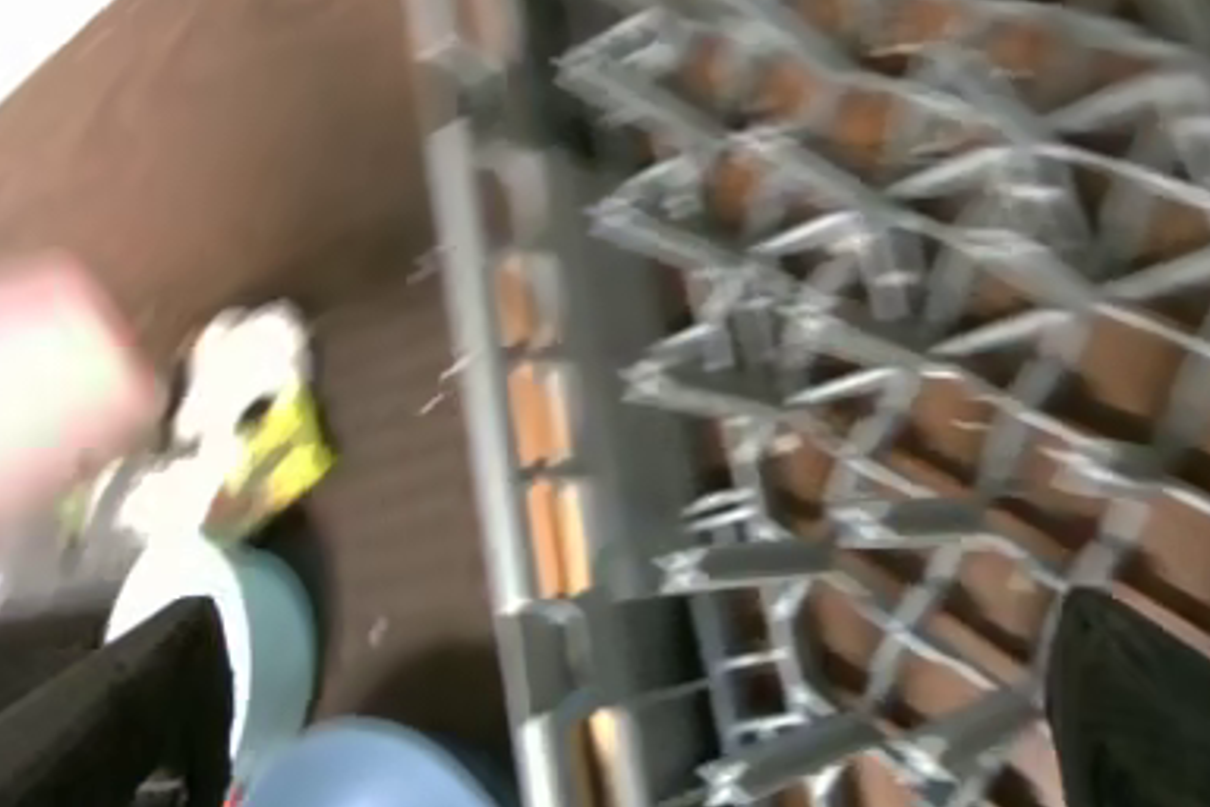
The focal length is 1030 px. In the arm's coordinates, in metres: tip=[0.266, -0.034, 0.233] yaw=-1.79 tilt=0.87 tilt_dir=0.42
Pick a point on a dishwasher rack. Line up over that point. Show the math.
Dishwasher rack: at (1047, 102)
Going straight down, the gripper lands at: (1139, 591)
Gap right in the image ≈ -0.012 m
Gap up in the image ≈ 0.145 m
Image right, in the arm's axes = (cos(yaw), sin(yaw)) = (cos(-1.79), sin(-1.79)) = (-0.217, -0.976)
Image up, in the arm's axes = (-sin(yaw), cos(yaw)) = (0.976, -0.217)
Move = gap right × image right + gap up × image up = -0.012 × (-0.217, -0.976) + 0.145 × (0.976, -0.217) = (0.144, -0.020) m
New position = tip + move = (0.266, -0.034) + (0.144, -0.020) = (0.410, -0.054) m
Distance to move = √(0.144² + (-0.020)²) = 0.145 m
Lined up before the move (within 0.02 m)? 0.145 ≥ 0.02, so no
